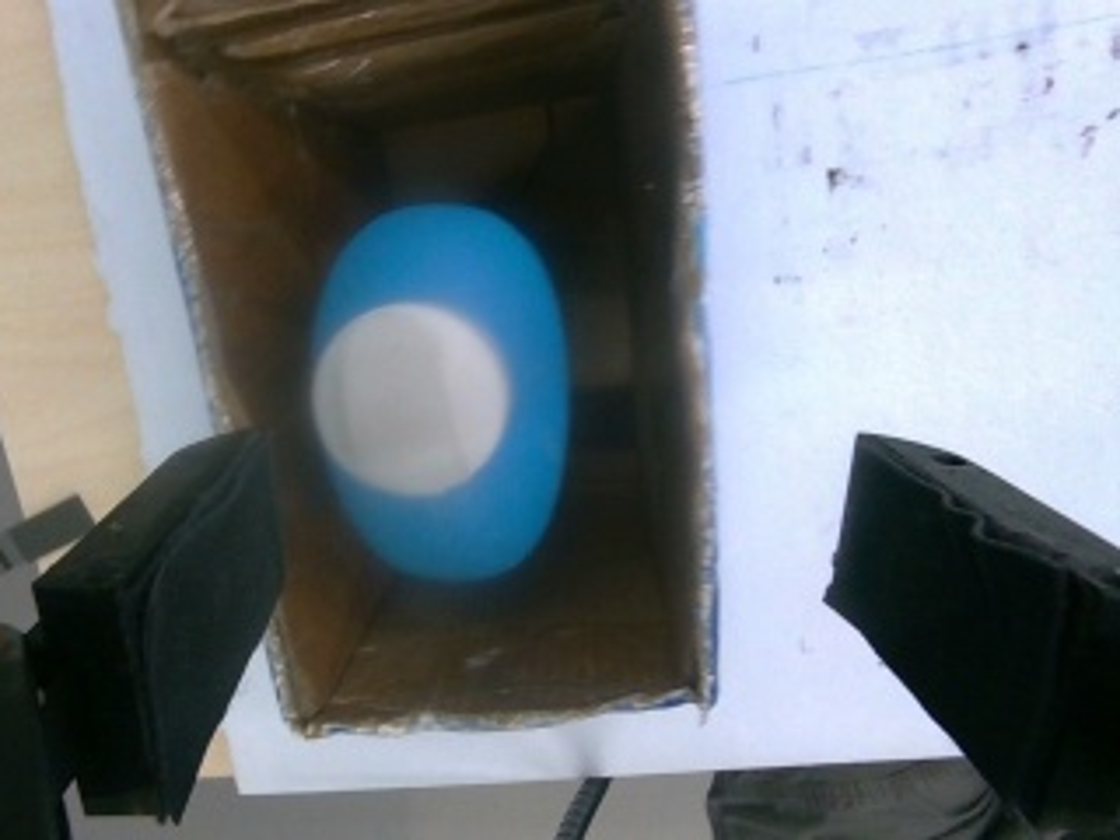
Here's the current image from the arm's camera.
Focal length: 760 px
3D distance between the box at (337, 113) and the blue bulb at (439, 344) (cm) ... 15.1
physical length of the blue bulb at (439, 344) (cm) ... 7.7
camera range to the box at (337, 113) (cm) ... 23.9
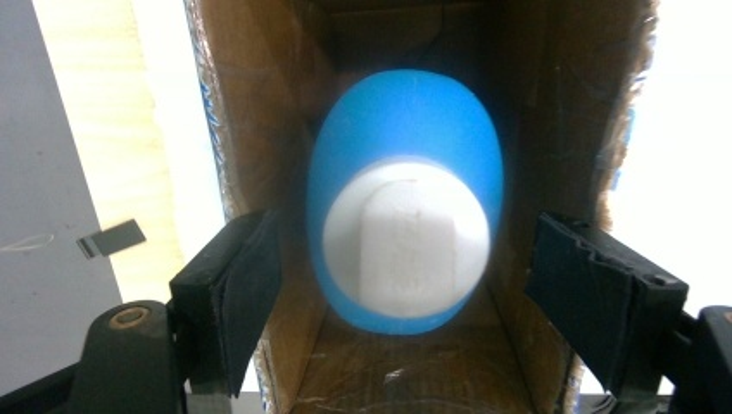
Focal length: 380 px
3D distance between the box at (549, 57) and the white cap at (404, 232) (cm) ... 9.4
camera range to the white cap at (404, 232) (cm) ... 6.7
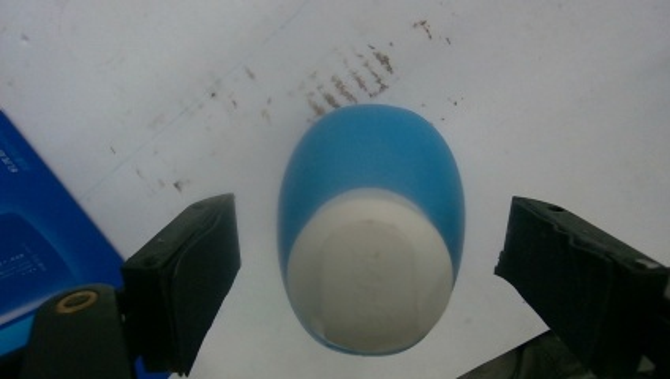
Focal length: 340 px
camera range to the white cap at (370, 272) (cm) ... 5.8
